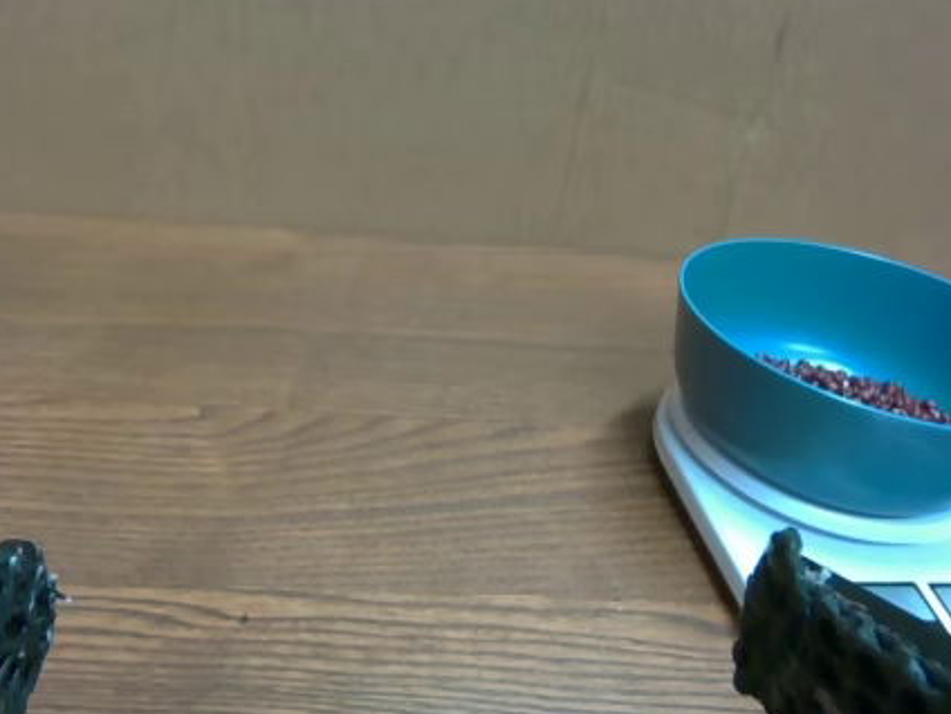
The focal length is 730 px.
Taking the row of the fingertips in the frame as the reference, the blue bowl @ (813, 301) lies above it.
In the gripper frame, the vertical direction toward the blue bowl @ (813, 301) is down.
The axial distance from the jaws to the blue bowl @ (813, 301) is 30.0cm.
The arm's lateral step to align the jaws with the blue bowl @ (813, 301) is 22.5cm right.
